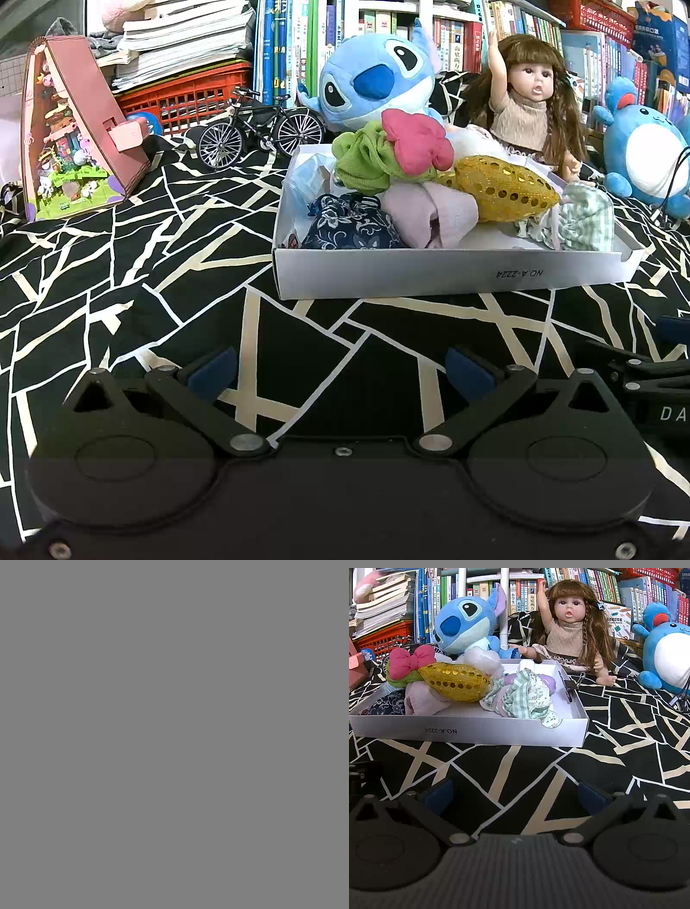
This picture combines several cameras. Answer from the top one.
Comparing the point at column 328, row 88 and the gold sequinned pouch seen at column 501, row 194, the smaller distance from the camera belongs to the gold sequinned pouch seen at column 501, row 194.
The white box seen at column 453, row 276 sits 7 inches from the camera.
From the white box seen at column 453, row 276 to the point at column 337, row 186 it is 5 inches.
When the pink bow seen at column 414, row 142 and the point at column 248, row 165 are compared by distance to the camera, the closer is the pink bow seen at column 414, row 142.
